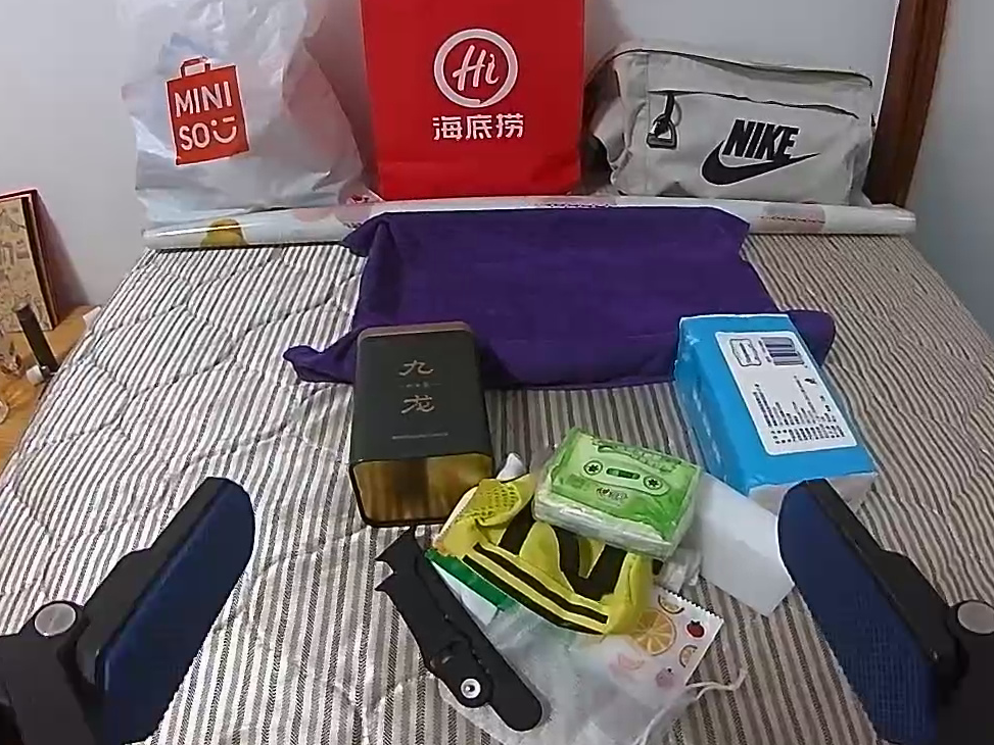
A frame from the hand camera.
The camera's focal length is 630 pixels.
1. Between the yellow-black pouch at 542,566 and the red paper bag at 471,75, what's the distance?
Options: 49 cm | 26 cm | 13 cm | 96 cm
49 cm
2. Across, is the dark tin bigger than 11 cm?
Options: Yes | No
No
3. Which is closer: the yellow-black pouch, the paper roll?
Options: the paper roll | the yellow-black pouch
the yellow-black pouch
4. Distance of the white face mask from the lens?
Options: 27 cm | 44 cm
27 cm
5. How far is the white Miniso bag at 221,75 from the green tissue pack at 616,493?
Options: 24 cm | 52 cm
52 cm
